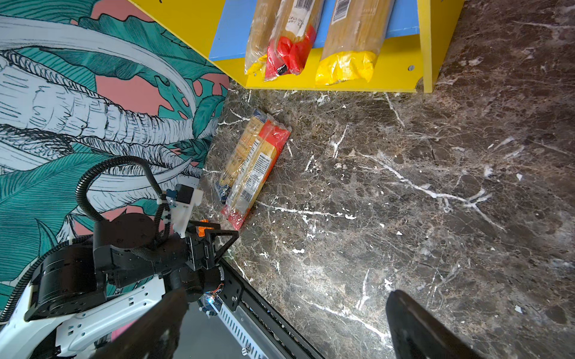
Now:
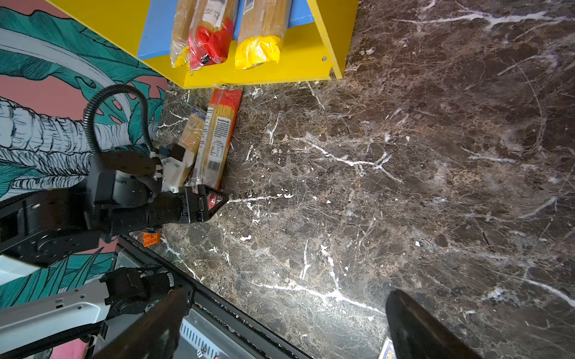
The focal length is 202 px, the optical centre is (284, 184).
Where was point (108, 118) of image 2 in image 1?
[177, 114]
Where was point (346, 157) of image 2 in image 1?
[427, 186]
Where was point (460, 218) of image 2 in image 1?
out of view
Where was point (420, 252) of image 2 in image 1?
[522, 321]
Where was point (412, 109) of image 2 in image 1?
[531, 140]
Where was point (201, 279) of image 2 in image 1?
[250, 280]
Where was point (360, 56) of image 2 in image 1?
[459, 67]
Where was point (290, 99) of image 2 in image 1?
[361, 111]
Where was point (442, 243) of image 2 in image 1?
[557, 317]
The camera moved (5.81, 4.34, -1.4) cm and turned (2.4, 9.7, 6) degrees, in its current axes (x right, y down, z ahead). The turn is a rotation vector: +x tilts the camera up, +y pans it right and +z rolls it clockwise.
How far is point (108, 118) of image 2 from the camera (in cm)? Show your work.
Same point in image 1: (177, 114)
Lens distortion: small
With the camera's turn undone = (177, 114) rotated by (-2.4, -9.7, -6) degrees = (123, 130)
Shift in x = 123 − 108 = 15 px
Pixels from centre = 123 − 284 = -161 px
Depth = (focal length × move right − pixels from centre × move ahead) ÷ shift = (202 × 5.81 − (-161) × (-1.4)) ÷ 15 = (1173.62 − 225.4) ÷ 15 = 948.22 ÷ 15 = 63.2 cm
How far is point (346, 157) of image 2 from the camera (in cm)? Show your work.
Same point in image 1: (427, 186)
Lens distortion: small
With the camera's turn undone = (427, 186) rotated by (-2.4, -9.7, -6) degrees = (381, 182)
Shift in x = 381 − 346 = 35 px
Pixels from centre = 381 − 284 = 97 px
Depth = (focal length × move right − pixels from centre × move ahead) ÷ shift = (202 × 5.81 − 97 × (-1.4)) ÷ 35 = (1173.62 − (-135.8)) ÷ 35 = 1309.42 ÷ 35 = 37.4 cm
